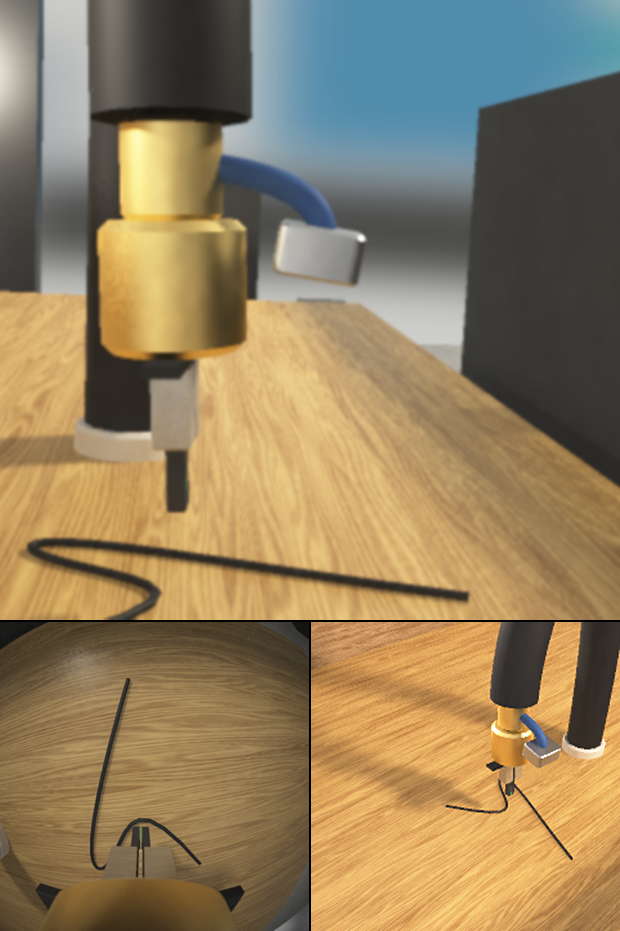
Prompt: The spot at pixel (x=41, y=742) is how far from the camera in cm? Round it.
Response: ~14 cm

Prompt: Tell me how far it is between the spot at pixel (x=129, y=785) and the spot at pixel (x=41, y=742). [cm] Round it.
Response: ~12 cm

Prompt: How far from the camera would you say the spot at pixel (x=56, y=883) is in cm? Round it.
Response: ~17 cm

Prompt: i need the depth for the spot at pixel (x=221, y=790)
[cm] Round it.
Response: ~17 cm

